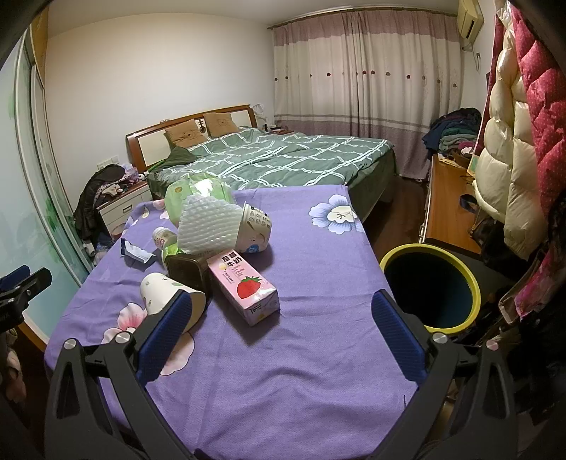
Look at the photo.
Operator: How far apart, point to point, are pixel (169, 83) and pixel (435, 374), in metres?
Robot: Roughly 2.901 m
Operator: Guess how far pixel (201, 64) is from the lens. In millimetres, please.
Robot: Roughly 2059 mm
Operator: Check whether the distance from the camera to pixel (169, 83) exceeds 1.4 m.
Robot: Yes
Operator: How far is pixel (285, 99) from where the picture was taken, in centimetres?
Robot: Roughly 308.8 cm
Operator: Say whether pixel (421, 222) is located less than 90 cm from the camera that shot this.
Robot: No
